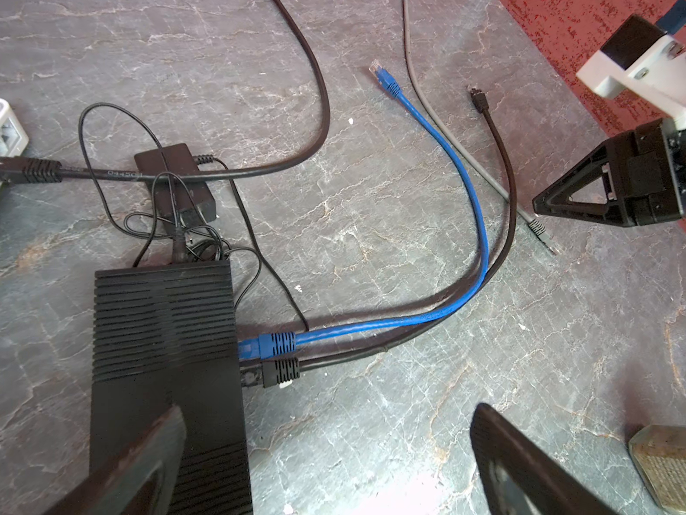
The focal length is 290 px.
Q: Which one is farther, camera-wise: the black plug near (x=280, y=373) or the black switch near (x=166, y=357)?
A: black plug
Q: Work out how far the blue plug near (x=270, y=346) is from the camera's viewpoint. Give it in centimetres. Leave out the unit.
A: 17.4
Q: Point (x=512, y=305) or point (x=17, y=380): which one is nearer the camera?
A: point (x=17, y=380)
